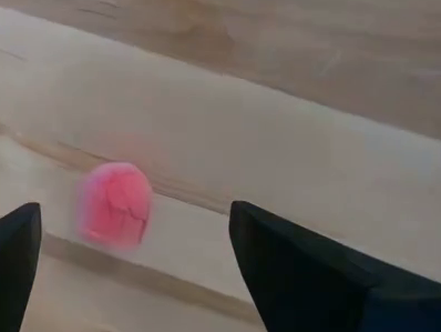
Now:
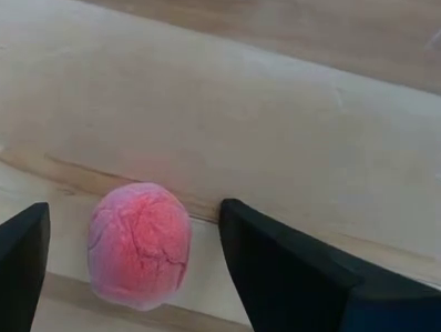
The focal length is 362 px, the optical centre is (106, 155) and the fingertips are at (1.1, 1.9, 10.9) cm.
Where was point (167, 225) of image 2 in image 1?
[135, 192]
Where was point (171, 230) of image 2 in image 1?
[137, 195]
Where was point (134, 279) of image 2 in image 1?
[104, 227]
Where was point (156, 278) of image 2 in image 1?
[122, 227]
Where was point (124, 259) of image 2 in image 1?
[98, 212]
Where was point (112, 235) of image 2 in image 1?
[92, 198]
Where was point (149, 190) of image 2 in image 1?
[122, 165]
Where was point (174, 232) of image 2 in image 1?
[139, 197]
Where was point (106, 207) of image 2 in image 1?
[91, 178]
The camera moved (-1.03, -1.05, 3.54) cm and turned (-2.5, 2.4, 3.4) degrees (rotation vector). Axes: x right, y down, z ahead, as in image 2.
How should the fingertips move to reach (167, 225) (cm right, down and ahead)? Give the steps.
In image 1: (135, 192)
Lens distortion: small
Corrected for the turn = (135, 192) rotated by (2.5, -2.4, -3.4) degrees = (121, 175)
Parallax in y = 175 - 225 = -50 px
Pixels from centre = 175 - 155 = 20 px
Depth = (focal length * move down - pixels from centre * move ahead) / parallax = (362 * (-1.05) - 20 * 3.54) / (-50) = (-380.1 - 70.8) / (-50) = -450.9 / (-50) = 9.0 cm
Right of the camera = (x - centre x) * depth / focal length = (167 - 106) * 9.0 / 362 = 1.5 cm
Down from the camera = (y - centre y) * depth / focal length = (225 - 155) * 9.0 / 362 = 1.7 cm
From the fingertips = (right, down, depth) - fingertips = (1.5, 1.7, 9.0) - (1.1, 1.9, 10.9) = (0.4, -0.2, -1.9) cm
Would the fingertips close on that exact spot? yes
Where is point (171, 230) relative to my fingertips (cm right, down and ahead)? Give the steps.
In image 1: (137, 195)
Lens distortion: small
Corrected for the turn = (137, 195) rotated by (2.5, -2.4, -3.4) degrees = (124, 178)
Parallax in y = 178 - 230 = -52 px
Pixels from centre = 178 - 155 = 23 px
Depth = (focal length * move down - pixels from centre * move ahead) / parallax = (362 * (-1.05) - 23 * 3.54) / (-52) = (-380.1 - 81.42) / (-52) = -461.52 / (-52) = 8.9 cm
Right of the camera = (x - centre x) * depth / focal length = (171 - 106) * 8.9 / 362 = 1.6 cm
Down from the camera = (y - centre y) * depth / focal length = (230 - 155) * 8.9 / 362 = 1.8 cm
From the fingertips = (right, down, depth) - fingertips = (1.6, 1.8, 8.9) - (1.1, 1.9, 10.9) = (0.5, -0.1, -2.0) cm
Would the fingertips close on that exact spot? yes
